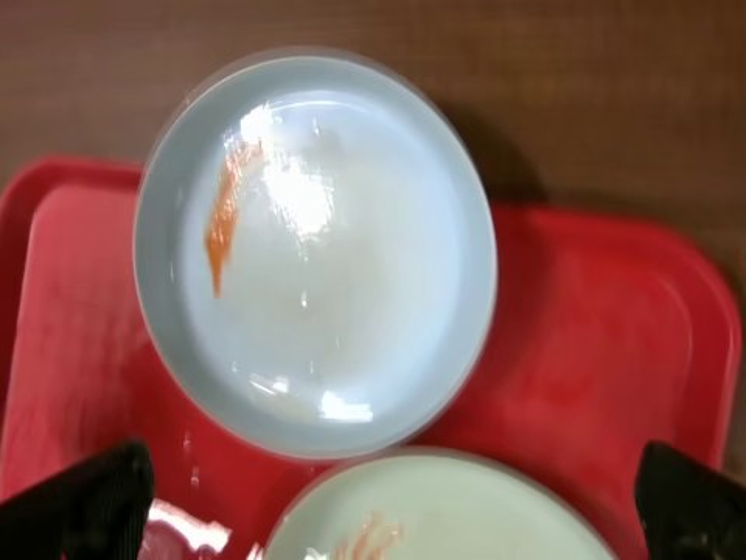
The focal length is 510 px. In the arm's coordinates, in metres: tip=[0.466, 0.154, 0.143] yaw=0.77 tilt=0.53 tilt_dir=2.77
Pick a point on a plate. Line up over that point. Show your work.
Plate: pixel (320, 333)
Where the gripper would land: (463, 376)
Error right in the picture ≈ -0.074 m
Error up in the picture ≈ 0.015 m
Picture right, in the arm's axes = (cos(yaw), sin(yaw)) = (cos(0.77), sin(0.77)) = (0.718, 0.696)
Picture up, in the arm's axes = (-sin(yaw), cos(yaw)) = (-0.696, 0.718)
Move = error right · picture right + error up · picture up = -0.074 · (0.718, 0.696) + 0.015 · (-0.696, 0.718) = (-0.064, -0.041) m
New position = tip + move = (0.466, 0.154) + (-0.064, -0.041) = (0.402, 0.113) m
Length of the move = √((-0.064)² + (-0.041)²) = 0.076 m
Already lined up (within 0.02 m)? 0.076 ≥ 0.02, so no
